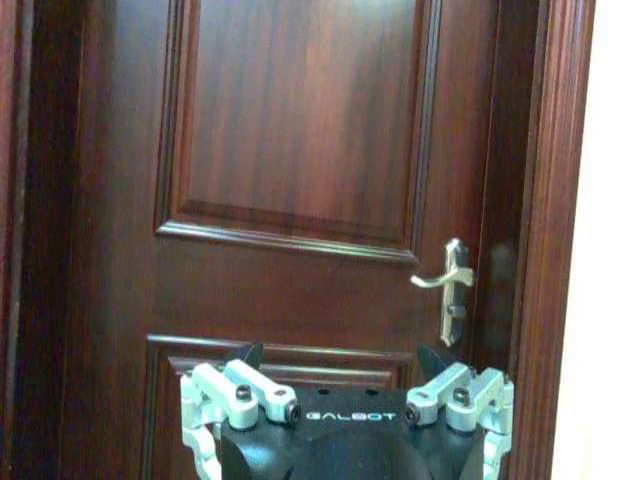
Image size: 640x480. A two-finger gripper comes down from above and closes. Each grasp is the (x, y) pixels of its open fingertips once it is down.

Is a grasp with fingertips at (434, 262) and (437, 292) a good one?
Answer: Yes

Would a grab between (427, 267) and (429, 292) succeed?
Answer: Yes

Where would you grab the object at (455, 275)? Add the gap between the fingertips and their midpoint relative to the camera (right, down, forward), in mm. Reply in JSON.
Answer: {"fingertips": [[434, 265], [434, 290]], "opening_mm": 33, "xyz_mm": [187, 43, 556]}

